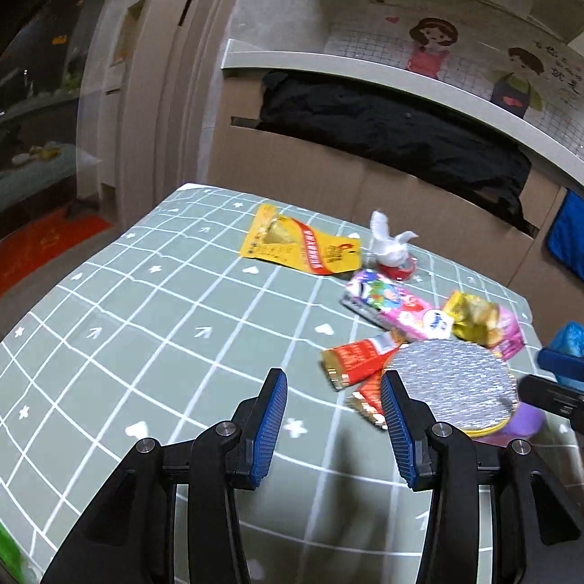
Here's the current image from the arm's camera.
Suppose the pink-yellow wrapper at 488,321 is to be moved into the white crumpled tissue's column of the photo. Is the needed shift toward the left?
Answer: Yes.
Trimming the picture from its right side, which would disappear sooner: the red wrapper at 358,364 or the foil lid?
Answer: The foil lid.
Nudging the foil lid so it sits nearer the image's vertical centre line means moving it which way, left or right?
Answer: Left.
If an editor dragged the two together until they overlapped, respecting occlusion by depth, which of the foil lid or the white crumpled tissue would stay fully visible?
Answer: The foil lid.
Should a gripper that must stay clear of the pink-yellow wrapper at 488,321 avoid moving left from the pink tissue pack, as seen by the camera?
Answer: No.
